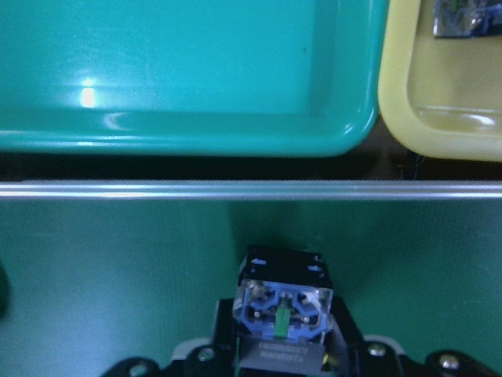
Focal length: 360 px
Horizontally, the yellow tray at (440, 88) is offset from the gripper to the right.
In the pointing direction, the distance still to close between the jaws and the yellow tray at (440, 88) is 61 mm.
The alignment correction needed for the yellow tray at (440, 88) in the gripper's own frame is 96 mm right and 109 mm up.
